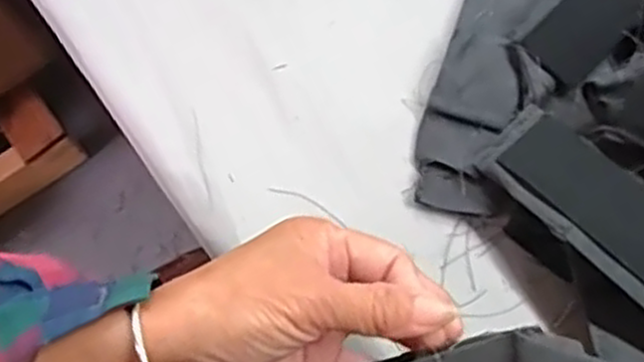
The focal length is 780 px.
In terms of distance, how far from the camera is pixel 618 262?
34.9 cm

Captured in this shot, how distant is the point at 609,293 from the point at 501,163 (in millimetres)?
82

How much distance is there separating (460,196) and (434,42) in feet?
0.31

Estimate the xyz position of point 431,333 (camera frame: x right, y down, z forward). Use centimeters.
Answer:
(4.3, 6.0, 30.5)

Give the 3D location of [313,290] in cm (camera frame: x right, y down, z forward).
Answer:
(-0.3, 4.1, 29.2)

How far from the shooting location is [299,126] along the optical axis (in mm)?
434

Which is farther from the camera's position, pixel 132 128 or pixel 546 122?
pixel 132 128

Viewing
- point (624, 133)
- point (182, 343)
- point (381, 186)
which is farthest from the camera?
point (381, 186)

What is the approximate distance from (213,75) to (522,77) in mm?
169

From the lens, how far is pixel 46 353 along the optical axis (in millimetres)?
287

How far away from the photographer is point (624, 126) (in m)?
0.38

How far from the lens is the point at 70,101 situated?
1.19 m

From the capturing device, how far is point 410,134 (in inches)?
16.83

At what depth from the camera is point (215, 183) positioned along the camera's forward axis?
16.83 inches

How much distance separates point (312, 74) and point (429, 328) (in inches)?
7.34

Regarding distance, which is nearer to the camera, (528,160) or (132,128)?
(528,160)

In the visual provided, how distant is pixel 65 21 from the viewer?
17.94 inches

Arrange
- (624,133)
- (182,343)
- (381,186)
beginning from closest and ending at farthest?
(182,343), (624,133), (381,186)

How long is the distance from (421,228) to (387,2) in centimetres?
13.4

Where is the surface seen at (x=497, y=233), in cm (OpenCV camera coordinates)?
(9.4, 2.8, 41.2)

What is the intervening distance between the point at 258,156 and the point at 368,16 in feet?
0.34

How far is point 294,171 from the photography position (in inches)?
16.81
